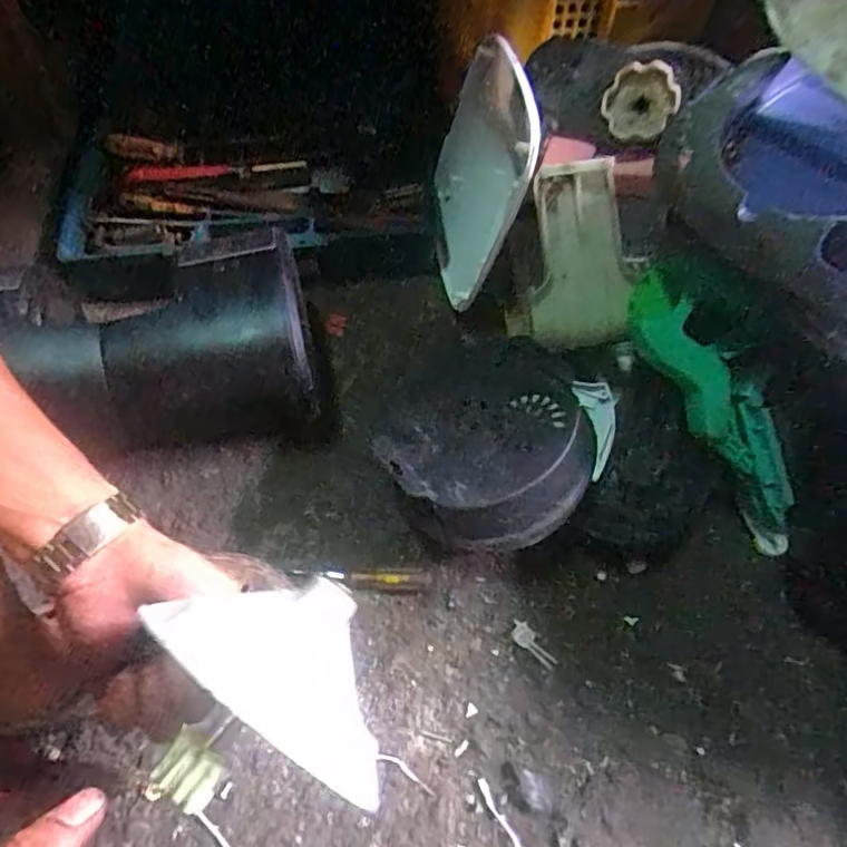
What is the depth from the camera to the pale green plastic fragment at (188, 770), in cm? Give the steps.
Edges: (219, 728), (186, 815)
Real span across the view: about 3.9 cm
Apparent span = sqrt((219 - 186)^2 + (815 - 728)^2) = 93 px
Focal length: about 640 px
Depth = focal length * real span / apparent span = 640 * 3.9 / 93 = 26.8 cm
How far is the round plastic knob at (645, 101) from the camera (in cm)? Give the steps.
Edges: (639, 61), (639, 143)
Real span across the view: about 6.5 cm
Apparent span = 143 - 61 = 82 px
Depth = focal length * real span / apparent span = 640 * 6.5 / 82 = 50.7 cm
